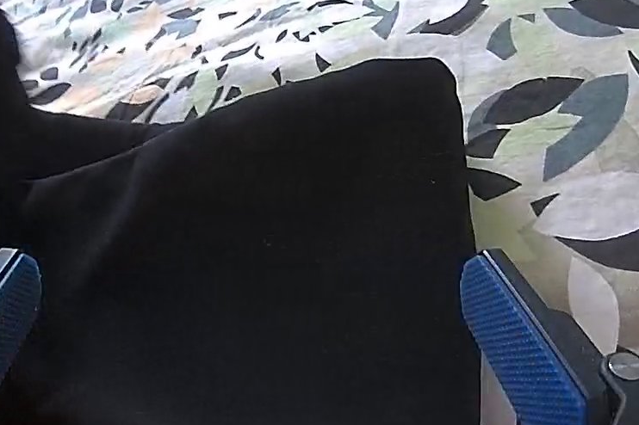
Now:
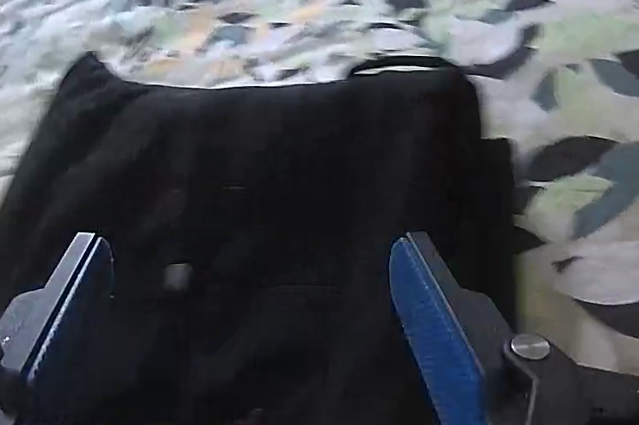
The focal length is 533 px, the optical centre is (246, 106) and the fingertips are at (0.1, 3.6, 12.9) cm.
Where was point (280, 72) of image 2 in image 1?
[228, 53]
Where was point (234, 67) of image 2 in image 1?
[182, 55]
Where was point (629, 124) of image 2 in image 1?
[593, 61]
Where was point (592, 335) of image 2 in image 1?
[584, 274]
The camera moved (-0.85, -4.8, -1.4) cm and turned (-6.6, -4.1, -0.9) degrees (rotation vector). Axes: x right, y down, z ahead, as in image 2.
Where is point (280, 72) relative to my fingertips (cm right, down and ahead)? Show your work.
Match in image 1: (228, 53)
Lens distortion: small
Without the rotation = (228, 53) rotated by (6.6, 4.1, 0.9) degrees = (268, -10)
Parallax in y = -10 − 72 = -82 px
Pixels from centre = -10 − 106 = -116 px
Depth = (focal length × move down − pixels from centre × move ahead) / parallax = (533 × (-4.8) − (-116) × (-1.4)) / (-82) = (-2558.4 − 162.4) / (-82) = -2720.8 / (-82) = 33.2 cm
Right of the camera = (x − centre x) × depth / focal length = (280 − 246) × 33.2 / 533 = 2.1 cm
Down from the camera = (y − centre y) × depth / focal length = (72 − 106) × 33.2 / 533 = -2.1 cm
Offset = (right, down, depth) − fingertips = (2.1, -2.1, 33.2) − (0.1, 3.6, 12.9) = (2.0, -5.7, 20.3) cm
Between the fingers? no
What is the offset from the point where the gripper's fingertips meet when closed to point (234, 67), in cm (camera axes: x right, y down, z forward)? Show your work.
Match in image 1: (182, 55)
Lens distortion: small
Without the rotation = (182, 55) rotated by (6.6, 4.1, 0.9) degrees = (221, -8)
Parallax in y = -8 − 67 = -75 px
Pixels from centre = -8 − 106 = -114 px
Depth = (focal length × move down − pixels from centre × move ahead) / parallax = (533 × (-4.8) − (-114) × (-1.4)) / (-75) = (-2558.4 − 159.6) / (-75) = -2718 / (-75) = 36.2 cm
Right of the camera = (x − centre x) × depth / focal length = (234 − 246) × 36.2 / 533 = -0.8 cm
Down from the camera = (y − centre y) × depth / focal length = (67 − 106) × 36.2 / 533 = -2.6 cm
Offset = (right, down, depth) − fingertips = (-0.8, -2.6, 36.2) − (0.1, 3.6, 12.9) = (-0.9, -6.2, 23.3) cm
Between the fingers? no
